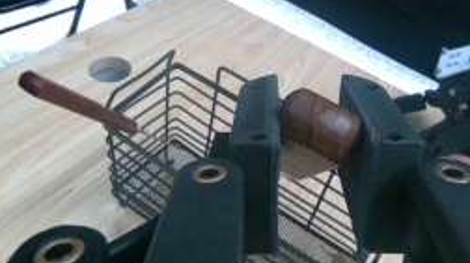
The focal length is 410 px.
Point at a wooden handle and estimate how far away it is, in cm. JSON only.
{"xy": [317, 122], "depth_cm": 9.1}
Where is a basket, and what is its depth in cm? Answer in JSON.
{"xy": [187, 127], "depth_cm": 45.0}
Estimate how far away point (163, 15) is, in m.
0.60
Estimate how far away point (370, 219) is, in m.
0.08
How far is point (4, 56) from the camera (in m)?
1.28
